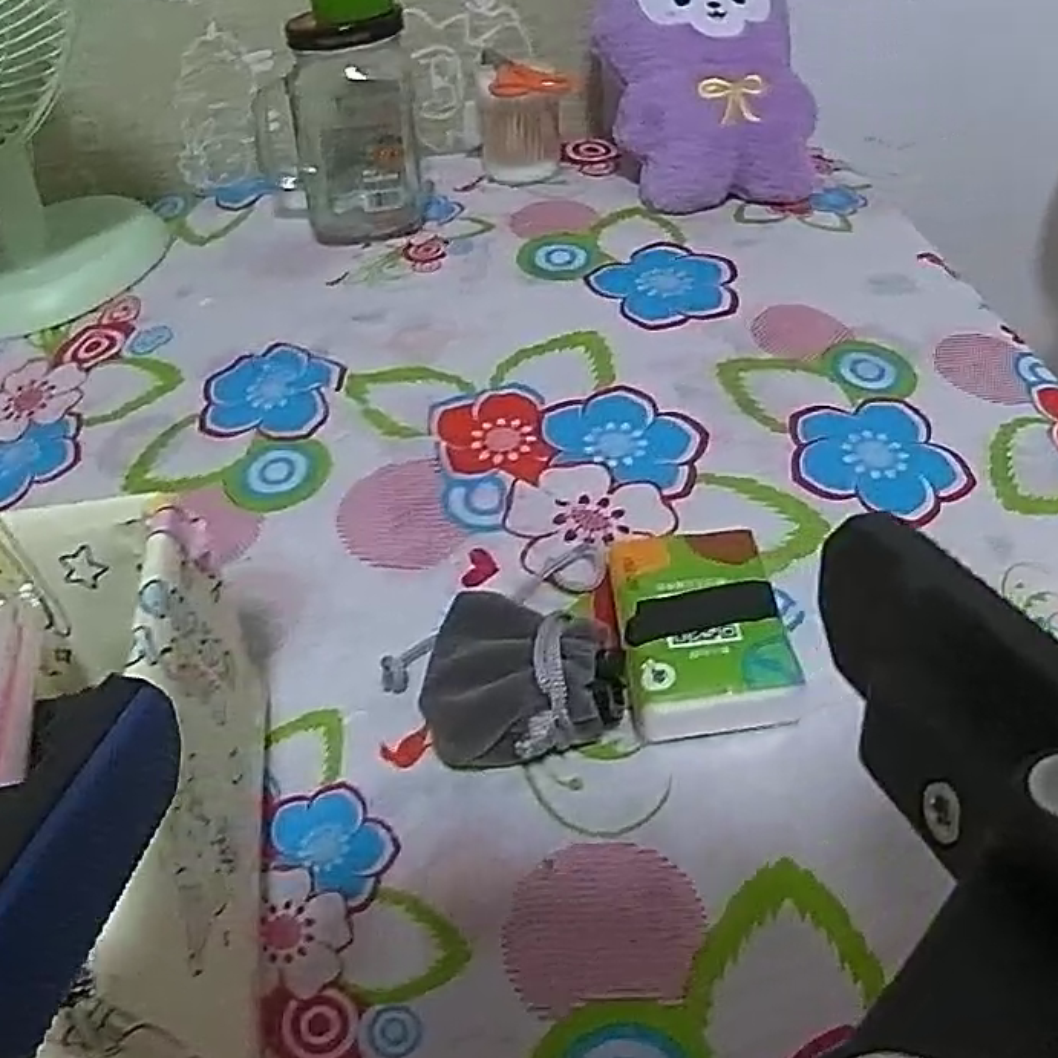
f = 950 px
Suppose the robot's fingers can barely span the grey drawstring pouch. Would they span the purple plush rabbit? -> no
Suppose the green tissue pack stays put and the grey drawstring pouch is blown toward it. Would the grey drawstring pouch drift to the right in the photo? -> yes
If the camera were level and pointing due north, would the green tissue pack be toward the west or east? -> east
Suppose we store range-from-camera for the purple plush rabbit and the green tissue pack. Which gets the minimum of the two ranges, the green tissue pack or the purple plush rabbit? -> the green tissue pack
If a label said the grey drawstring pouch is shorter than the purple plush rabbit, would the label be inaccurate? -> no
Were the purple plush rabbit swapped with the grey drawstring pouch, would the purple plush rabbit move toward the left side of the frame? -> yes
